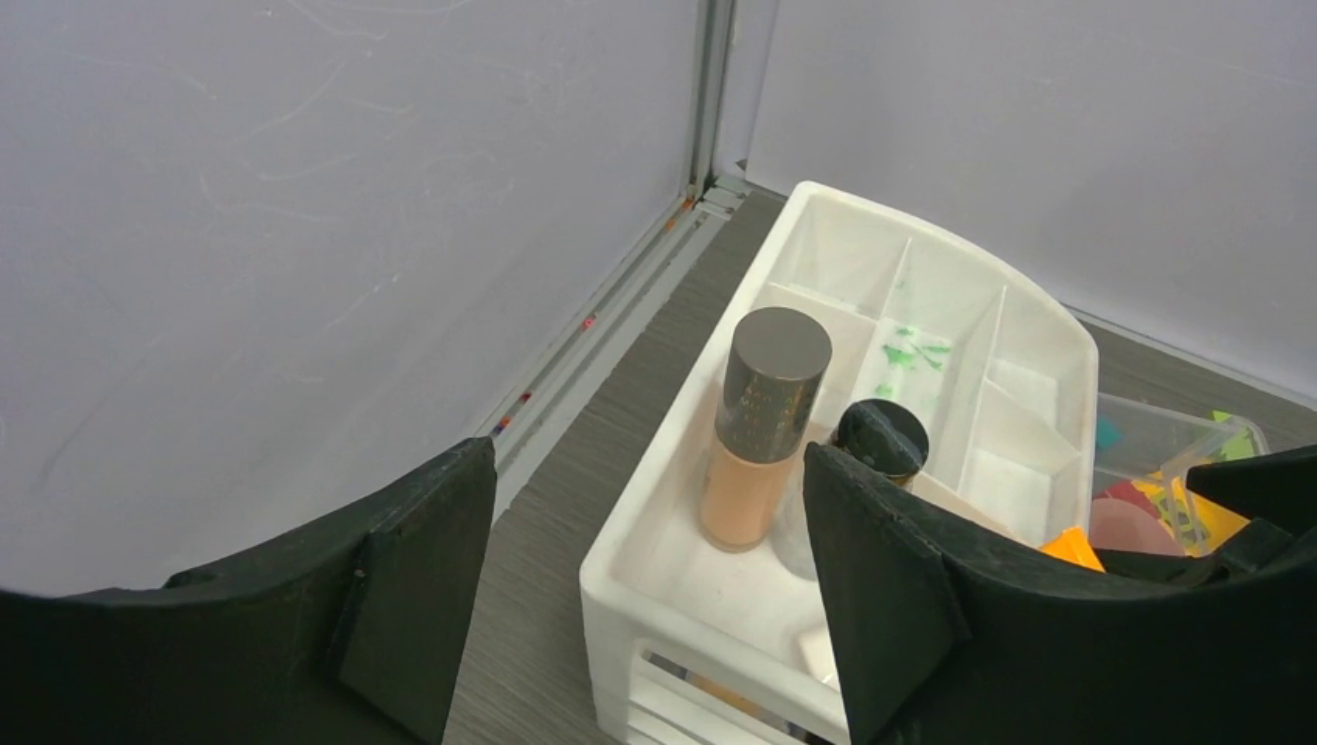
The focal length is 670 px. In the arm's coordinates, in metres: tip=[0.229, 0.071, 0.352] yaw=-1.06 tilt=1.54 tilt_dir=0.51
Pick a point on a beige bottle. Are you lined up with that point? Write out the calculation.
Beige bottle: pixel (780, 357)
Going straight down, the gripper lands at: (635, 588)
Gap right in the picture ≈ 0.040 m
Gap up in the picture ≈ 0.049 m
Picture right, in the arm's axes = (cos(yaw), sin(yaw)) = (cos(-1.06), sin(-1.06)) = (0.489, -0.872)
Picture up, in the arm's axes = (-sin(yaw), cos(yaw)) = (0.872, 0.489)
Move = gap right × picture right + gap up × picture up = 0.040 × (0.489, -0.872) + 0.049 × (0.872, 0.489) = (0.062, -0.011) m
Goal = tip + move = (0.229, 0.071) + (0.062, -0.011) = (0.291, 0.060) m
Length of the move = √(0.062² + (-0.011)²) = 0.063 m
Lined up (within 0.02 m)? 0.063 ≥ 0.02, so no
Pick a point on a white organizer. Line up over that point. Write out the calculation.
White organizer: pixel (957, 342)
Going straight down, the gripper lands at: (635, 588)
Gap right in the picture ≈ 0.166 m
Gap up in the picture ≈ 0.151 m
Picture right, in the arm's axes = (cos(yaw), sin(yaw)) = (cos(-1.06), sin(-1.06)) = (0.489, -0.872)
Picture up, in the arm's axes = (-sin(yaw), cos(yaw)) = (0.872, 0.489)
Move = gap right × picture right + gap up × picture up = 0.166 × (0.489, -0.872) + 0.151 × (0.872, 0.489) = (0.213, -0.071) m
Goal = tip + move = (0.229, 0.071) + (0.213, -0.071) = (0.442, 0.000) m
Length of the move = √(0.213² + (-0.071)²) = 0.225 m
Lined up before the move (within 0.02 m)? 0.225 ≥ 0.02, so no
